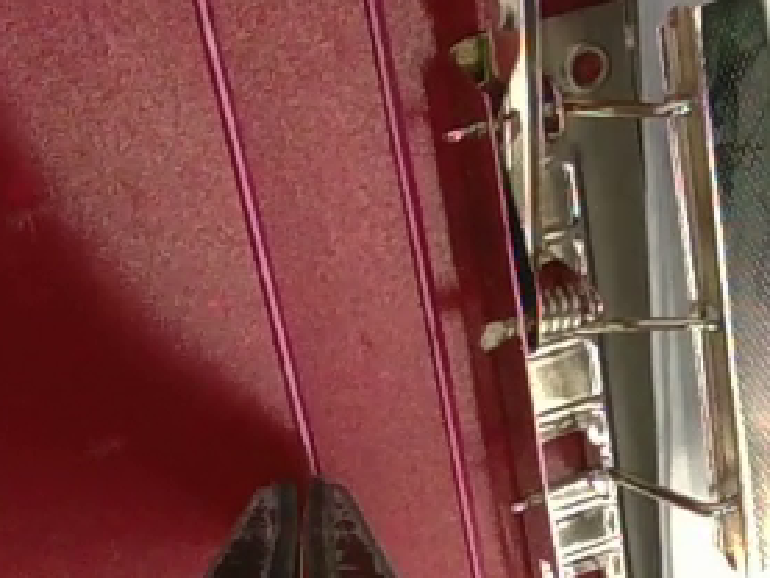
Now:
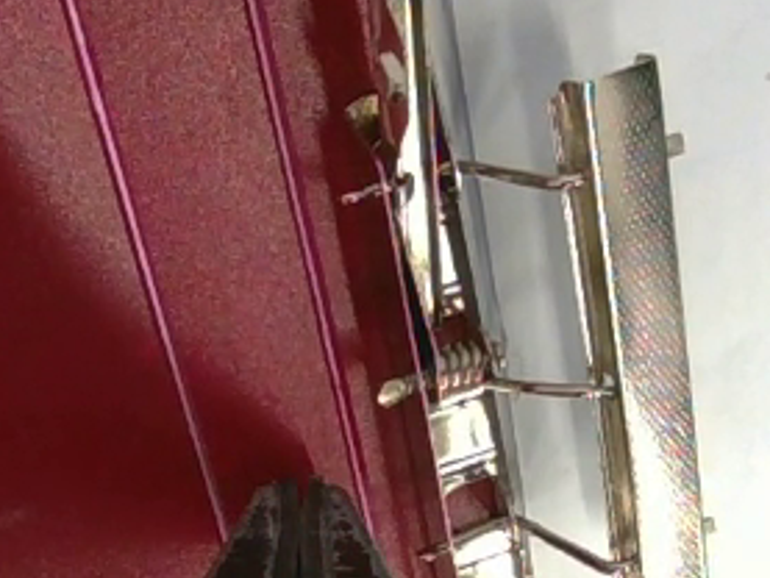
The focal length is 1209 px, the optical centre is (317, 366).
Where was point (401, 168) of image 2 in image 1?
[508, 104]
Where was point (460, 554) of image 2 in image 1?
[553, 504]
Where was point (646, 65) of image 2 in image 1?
out of view
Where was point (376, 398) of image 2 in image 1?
[474, 344]
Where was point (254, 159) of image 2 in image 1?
[358, 100]
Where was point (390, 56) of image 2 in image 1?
out of view
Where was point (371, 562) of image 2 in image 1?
on the gripper
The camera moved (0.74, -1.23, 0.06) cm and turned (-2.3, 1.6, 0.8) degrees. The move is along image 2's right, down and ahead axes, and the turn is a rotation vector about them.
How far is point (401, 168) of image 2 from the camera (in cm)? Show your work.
Match in image 1: (508, 104)
Lens distortion: small
With the camera's turn undone = (508, 104) rotated by (2.3, -1.6, -0.8) degrees = (471, 51)
Shift in y = 51 − 168 = -117 px
Pixels from centre = 51 − 366 = -315 px
Depth = (focal length × move down − pixels from centre × move ahead) / shift = (1209 × (-1.23) − (-315) × 0.06) / (-117) = (-1487.07 − (-18.9)) / (-117) = -1468.17 / (-117) = 12.5 cm
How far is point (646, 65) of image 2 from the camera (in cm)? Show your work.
Match in image 1: out of view, so can't triangulate
Depth by eye ≈ 11.7 cm
